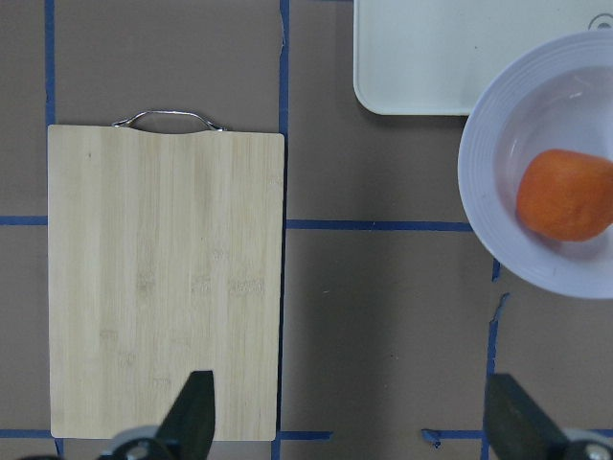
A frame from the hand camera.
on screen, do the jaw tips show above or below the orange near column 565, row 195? In the camera image, the jaw tips are below the orange near column 565, row 195.
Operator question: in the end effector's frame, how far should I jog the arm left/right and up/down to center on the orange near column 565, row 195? Move 187 millimeters right and 64 millimeters up.
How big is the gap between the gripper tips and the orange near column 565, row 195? 280 millimeters away.
